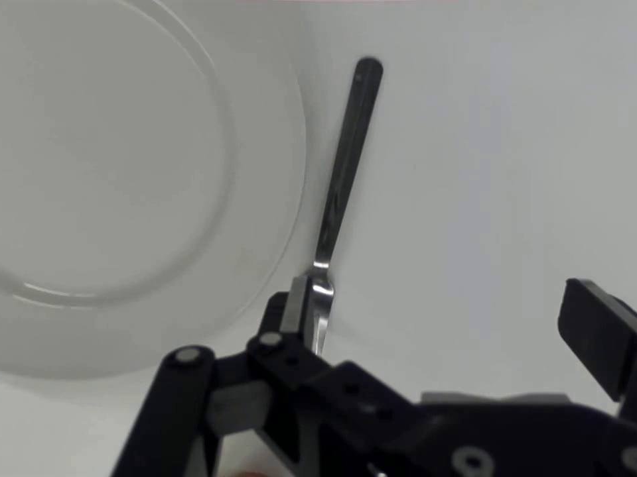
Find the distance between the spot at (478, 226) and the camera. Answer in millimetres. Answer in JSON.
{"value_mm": 276}

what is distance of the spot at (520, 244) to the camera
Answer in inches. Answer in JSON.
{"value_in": 10.9}

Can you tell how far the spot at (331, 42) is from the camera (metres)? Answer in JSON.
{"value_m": 0.256}

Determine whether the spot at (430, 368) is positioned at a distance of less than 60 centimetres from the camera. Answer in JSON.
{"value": true}

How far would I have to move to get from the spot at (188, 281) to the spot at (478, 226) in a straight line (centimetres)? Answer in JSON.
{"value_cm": 17.8}

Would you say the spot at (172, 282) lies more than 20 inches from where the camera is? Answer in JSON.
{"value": false}

